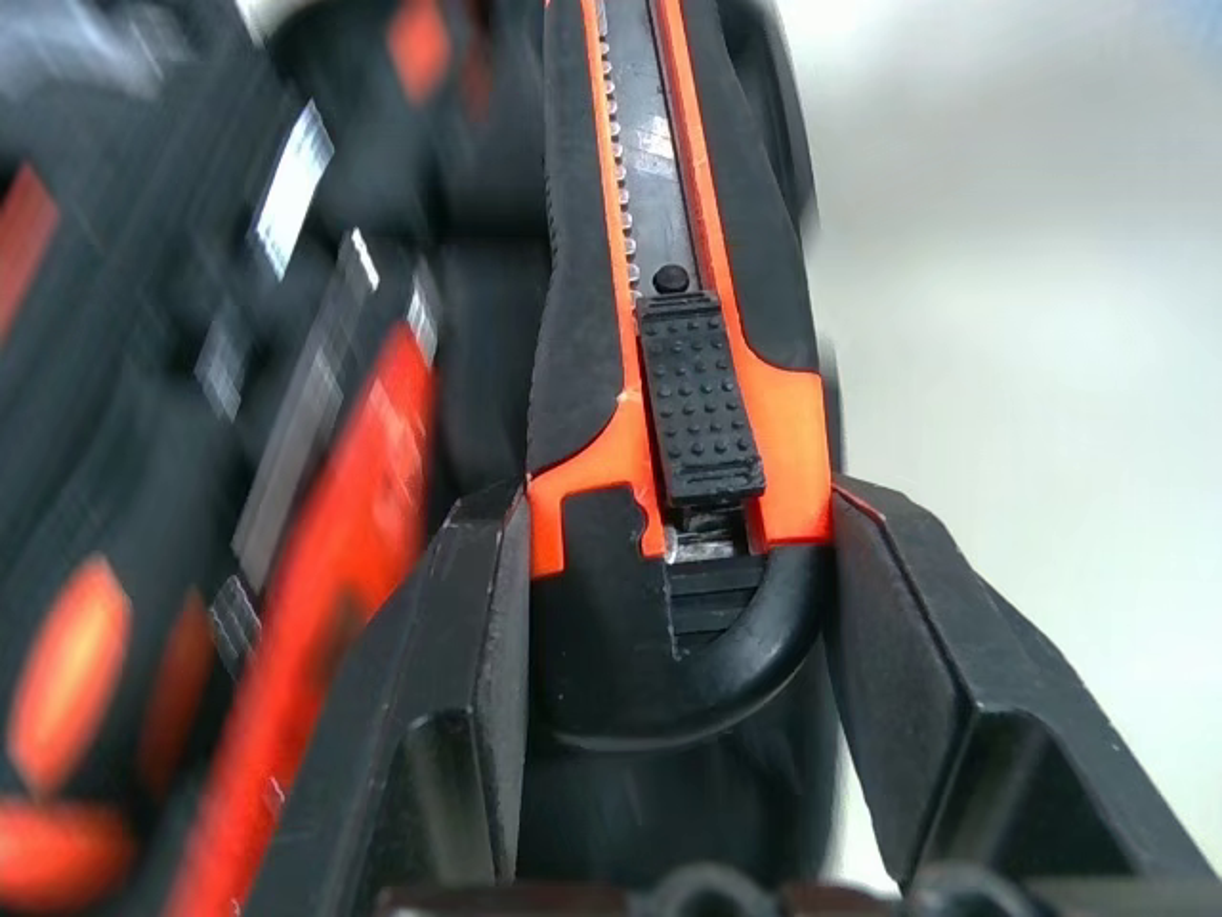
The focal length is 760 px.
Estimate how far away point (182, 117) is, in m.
0.18
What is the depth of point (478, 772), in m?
0.06
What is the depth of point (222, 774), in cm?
10.9
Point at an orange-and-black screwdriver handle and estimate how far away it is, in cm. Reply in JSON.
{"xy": [680, 467], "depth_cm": 8.6}
